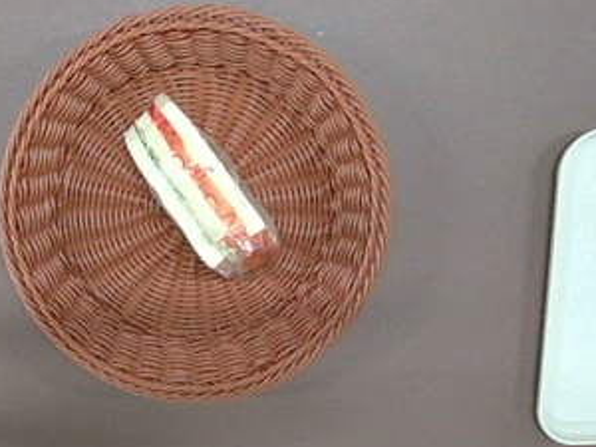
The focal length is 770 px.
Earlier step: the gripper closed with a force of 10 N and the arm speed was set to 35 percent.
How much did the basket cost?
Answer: I can't tell the basket's price from the photo.
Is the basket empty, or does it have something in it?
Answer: It is not empty; a single wrapped item that looks like a sandwich is lying in it.
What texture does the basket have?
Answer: The basket has a woven, wicker-like texture.
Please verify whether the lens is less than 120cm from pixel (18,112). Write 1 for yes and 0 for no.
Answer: 1
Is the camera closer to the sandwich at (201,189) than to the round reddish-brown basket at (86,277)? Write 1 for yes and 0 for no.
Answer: 1
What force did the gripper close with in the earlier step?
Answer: The gripper closed with a force of 10 N.
